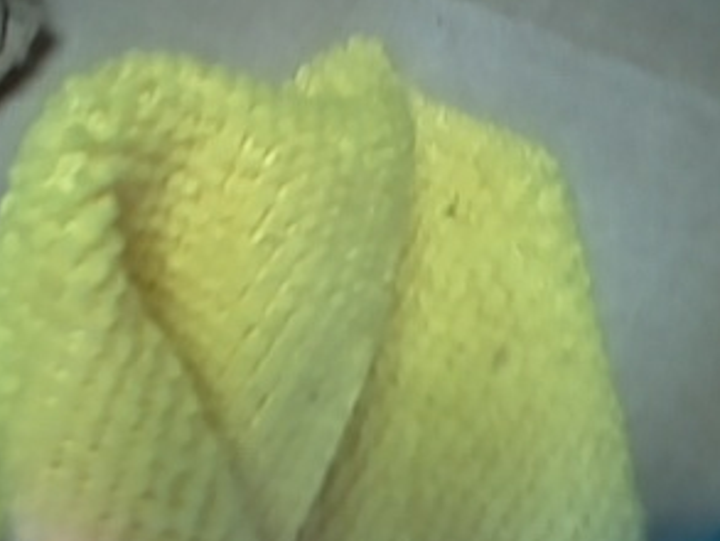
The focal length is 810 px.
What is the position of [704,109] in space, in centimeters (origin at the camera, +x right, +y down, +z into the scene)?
(3.5, -1.7, 8.4)

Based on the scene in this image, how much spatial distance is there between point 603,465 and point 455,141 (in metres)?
0.03

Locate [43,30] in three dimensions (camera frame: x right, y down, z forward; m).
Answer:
(-0.032, -0.024, 0.080)

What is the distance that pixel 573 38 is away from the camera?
84 millimetres

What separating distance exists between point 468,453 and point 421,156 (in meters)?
0.03

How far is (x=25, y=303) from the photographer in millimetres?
48

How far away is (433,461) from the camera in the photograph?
0.07 meters

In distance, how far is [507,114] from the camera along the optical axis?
8.3 cm

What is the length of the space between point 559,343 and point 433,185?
0.02 m

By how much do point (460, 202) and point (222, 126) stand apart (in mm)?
28

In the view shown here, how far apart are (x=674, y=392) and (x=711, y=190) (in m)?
0.02

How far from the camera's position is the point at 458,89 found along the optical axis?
8.3 centimetres

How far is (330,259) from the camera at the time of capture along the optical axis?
60mm

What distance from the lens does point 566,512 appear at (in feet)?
0.23

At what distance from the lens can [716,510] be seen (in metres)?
0.08

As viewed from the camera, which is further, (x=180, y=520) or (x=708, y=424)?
(x=708, y=424)

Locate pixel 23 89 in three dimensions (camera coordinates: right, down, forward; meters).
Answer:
(-0.033, -0.018, 0.080)

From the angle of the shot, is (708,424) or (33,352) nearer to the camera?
(33,352)

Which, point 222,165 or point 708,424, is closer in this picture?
point 222,165

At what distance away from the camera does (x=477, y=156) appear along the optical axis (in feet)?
0.26
